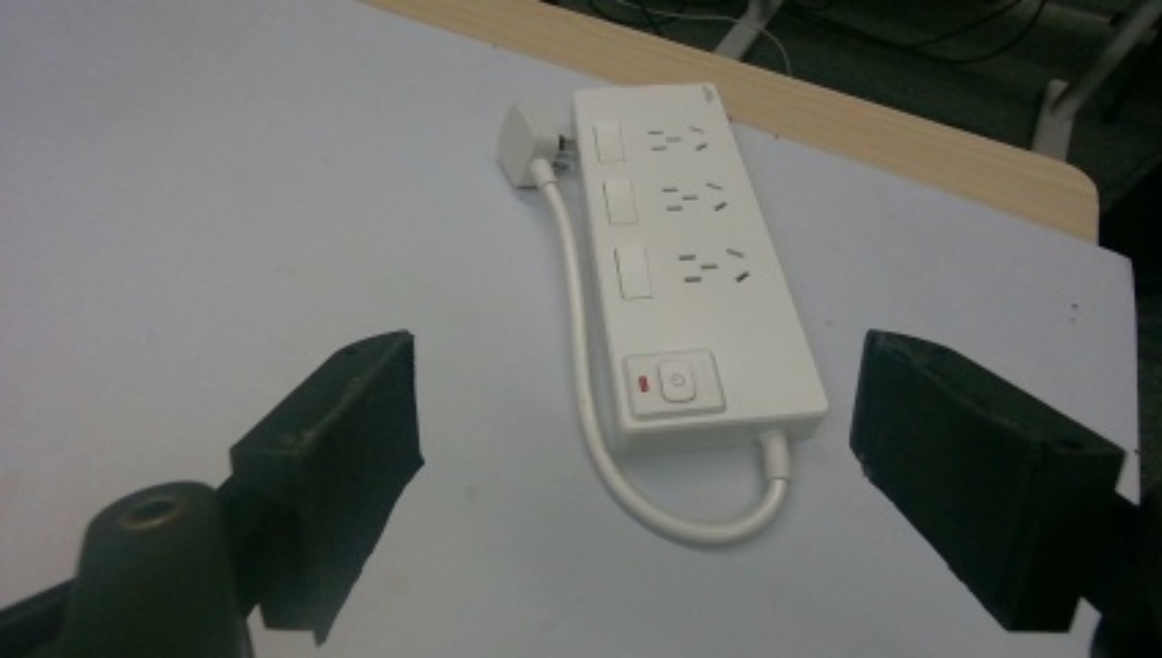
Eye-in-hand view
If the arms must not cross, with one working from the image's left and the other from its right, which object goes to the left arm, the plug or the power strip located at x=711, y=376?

the plug

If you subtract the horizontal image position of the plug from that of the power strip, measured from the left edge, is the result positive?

yes

